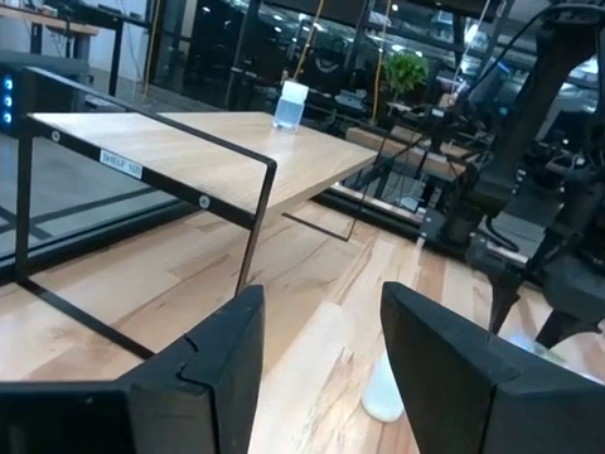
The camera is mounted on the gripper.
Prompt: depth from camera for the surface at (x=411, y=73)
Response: Around 2.21 meters

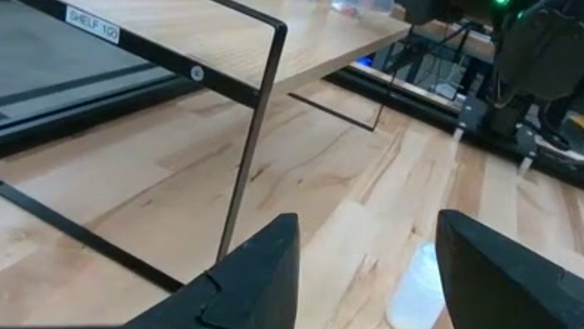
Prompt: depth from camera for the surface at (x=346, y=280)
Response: Around 0.36 meters

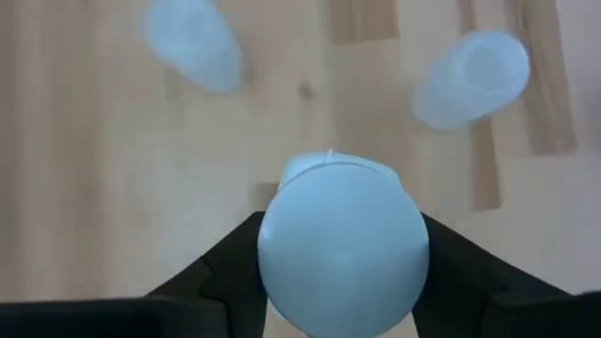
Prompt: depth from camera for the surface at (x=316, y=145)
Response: Around 0.21 meters

